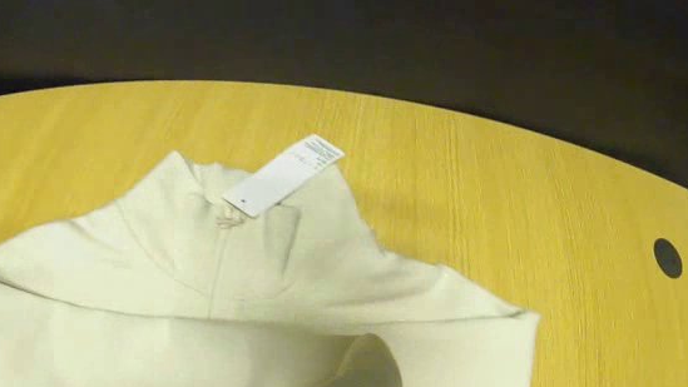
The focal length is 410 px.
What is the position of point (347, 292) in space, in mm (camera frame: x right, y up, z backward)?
(2, -81, -280)

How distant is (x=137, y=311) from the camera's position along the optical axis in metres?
0.258

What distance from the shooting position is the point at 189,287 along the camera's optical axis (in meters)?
0.271

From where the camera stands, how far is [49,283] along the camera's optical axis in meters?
0.258

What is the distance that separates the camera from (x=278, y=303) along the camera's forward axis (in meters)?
0.270

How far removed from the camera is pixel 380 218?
33.6 centimetres

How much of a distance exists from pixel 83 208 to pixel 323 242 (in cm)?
21.7

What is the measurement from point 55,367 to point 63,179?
195mm

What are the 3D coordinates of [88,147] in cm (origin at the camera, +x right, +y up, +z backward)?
(-25.0, 7.1, -34.2)

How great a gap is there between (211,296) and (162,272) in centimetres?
4.6

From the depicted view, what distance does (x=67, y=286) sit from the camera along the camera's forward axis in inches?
10.23

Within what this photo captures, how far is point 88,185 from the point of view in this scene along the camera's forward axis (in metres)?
0.316

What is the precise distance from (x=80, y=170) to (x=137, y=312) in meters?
0.175

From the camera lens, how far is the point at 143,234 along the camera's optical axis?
28.9 cm

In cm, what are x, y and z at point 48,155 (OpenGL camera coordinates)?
(-29.9, 6.9, -33.1)

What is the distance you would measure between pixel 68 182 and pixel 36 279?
4.24 inches

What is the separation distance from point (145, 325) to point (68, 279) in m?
0.088

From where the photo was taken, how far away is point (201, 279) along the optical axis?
0.274m
